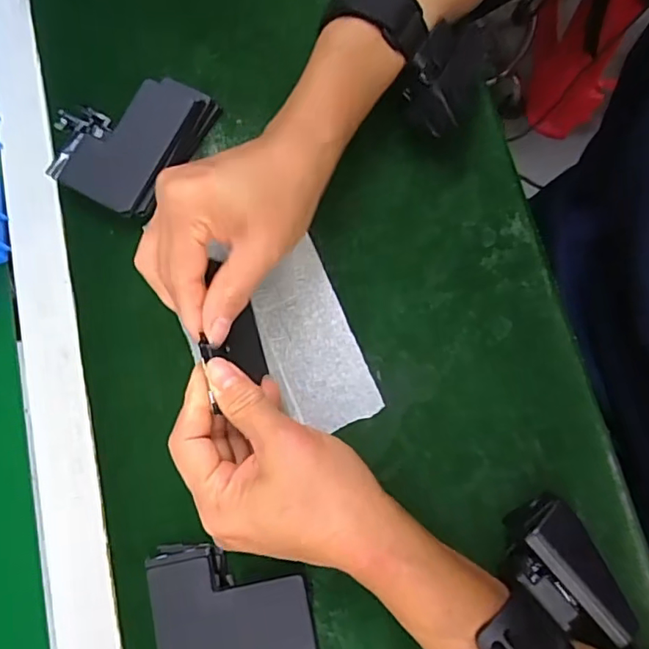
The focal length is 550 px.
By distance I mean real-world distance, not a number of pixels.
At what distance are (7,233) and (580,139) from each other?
43.32 inches

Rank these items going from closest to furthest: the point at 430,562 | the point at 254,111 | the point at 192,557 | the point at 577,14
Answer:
the point at 430,562
the point at 192,557
the point at 254,111
the point at 577,14

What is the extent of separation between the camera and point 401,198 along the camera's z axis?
0.349 meters

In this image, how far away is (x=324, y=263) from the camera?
349mm

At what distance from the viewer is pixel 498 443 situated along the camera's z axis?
1.021 feet

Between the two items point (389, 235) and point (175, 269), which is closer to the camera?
point (175, 269)

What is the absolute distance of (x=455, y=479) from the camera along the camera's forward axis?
1.024 ft

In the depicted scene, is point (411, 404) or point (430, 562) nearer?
point (430, 562)

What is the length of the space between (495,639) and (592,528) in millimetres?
99

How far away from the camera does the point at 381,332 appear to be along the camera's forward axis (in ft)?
1.100

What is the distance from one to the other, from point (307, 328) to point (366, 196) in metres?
0.093

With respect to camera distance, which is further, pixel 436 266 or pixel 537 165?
pixel 537 165

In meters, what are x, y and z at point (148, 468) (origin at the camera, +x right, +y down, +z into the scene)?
(-0.107, 0.087, 0.333)

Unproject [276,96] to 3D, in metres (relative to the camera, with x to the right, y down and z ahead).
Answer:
(-0.034, -0.159, 0.384)

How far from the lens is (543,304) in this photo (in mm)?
325

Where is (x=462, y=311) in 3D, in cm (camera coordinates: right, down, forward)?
(8.2, -0.8, 32.9)

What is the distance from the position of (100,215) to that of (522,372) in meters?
0.293

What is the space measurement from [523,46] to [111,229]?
38.67 inches

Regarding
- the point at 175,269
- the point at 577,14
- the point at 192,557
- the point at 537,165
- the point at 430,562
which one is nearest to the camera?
the point at 430,562

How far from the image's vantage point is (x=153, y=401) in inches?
13.62

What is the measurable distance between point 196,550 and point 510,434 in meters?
0.193

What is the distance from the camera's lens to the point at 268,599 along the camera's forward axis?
305 mm

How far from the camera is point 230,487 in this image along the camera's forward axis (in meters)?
0.250
